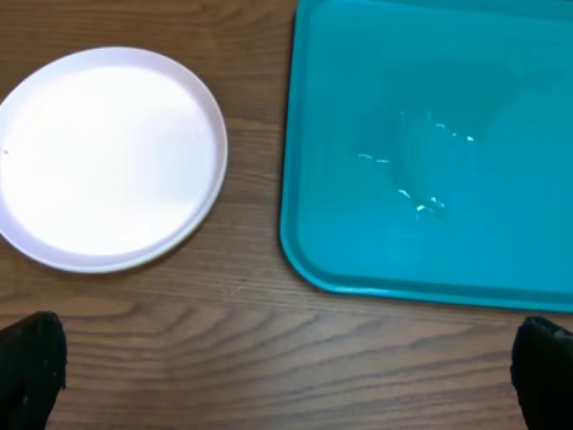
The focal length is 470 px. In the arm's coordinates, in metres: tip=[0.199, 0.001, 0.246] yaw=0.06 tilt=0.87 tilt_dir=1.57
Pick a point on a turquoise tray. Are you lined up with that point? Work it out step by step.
Turquoise tray: at (514, 141)
Spot straight below the gripper: (259, 364)
Offset right in the picture ≈ 0.218 m
Offset up in the picture ≈ 0.183 m
Picture right, in the arm's axes = (cos(yaw), sin(yaw)) = (cos(0.06), sin(0.06)) = (0.998, 0.060)
Picture up, in the arm's axes = (-sin(yaw), cos(yaw)) = (-0.060, 0.998)
Move = offset right × picture right + offset up × picture up = 0.218 × (0.998, 0.060) + 0.183 × (-0.060, 0.998) = (0.207, 0.196) m
Target = tip + move = (0.199, 0.001) + (0.207, 0.196) = (0.406, 0.197) m
Distance to move = √(0.207² + 0.196²) = 0.285 m
Lined up (within 0.02 m)? 0.285 ≥ 0.02, so no
